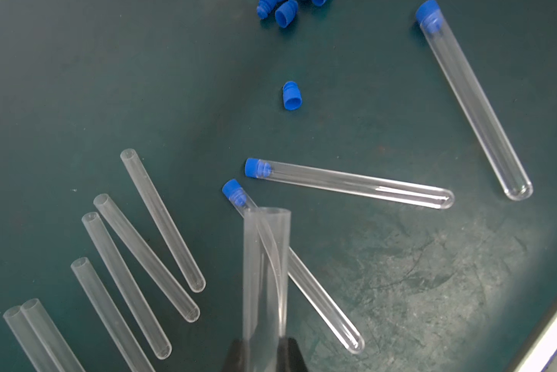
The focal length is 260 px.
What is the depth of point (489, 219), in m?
0.184
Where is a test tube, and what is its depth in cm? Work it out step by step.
Pixel: (382, 188)
Edge pixels: (245, 166), (453, 200)
Apparent span = √((453 − 245)² + (200 − 166)²) = 211 px
True span ≈ 16.4 cm
Distance = focal length × true span ÷ apparent span = 260 × 16.4 ÷ 211 = 20.2 cm
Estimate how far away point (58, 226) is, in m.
0.269
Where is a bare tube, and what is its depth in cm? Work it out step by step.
Pixel: (101, 238)
Edge pixels: (87, 213), (167, 356)
Apparent span = √((167 − 87)² + (356 − 213)²) = 164 px
True span ≈ 15.5 cm
Distance = focal length × true span ÷ apparent span = 260 × 15.5 ÷ 164 = 24.6 cm
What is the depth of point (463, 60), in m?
0.204
